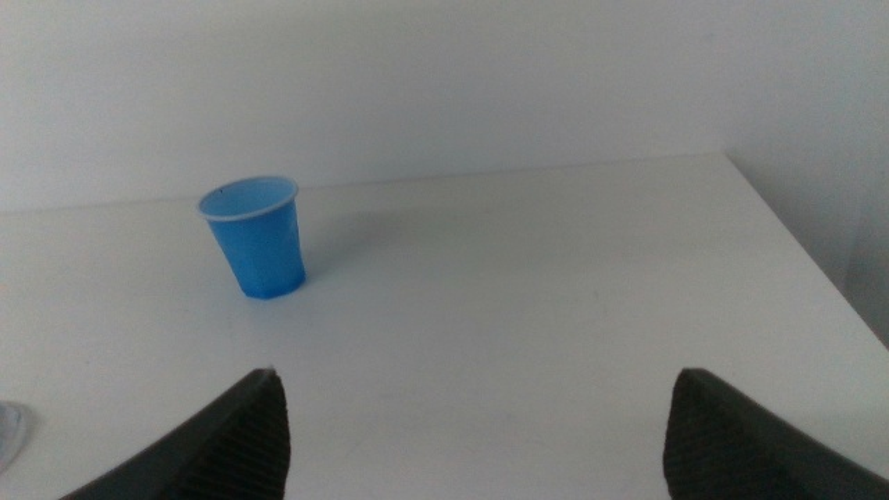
In this image, is the cup seen at (257, 239) narrower than 10cm? yes
In this picture, how far from the camera is the cup seen at (257, 239)? (in centimeters) Roughly is fine. Estimated at 44cm.
Looking at this picture, how long is the cup seen at (257, 239)? (in centimeters) Roughly is fine. Around 9cm, longest side.
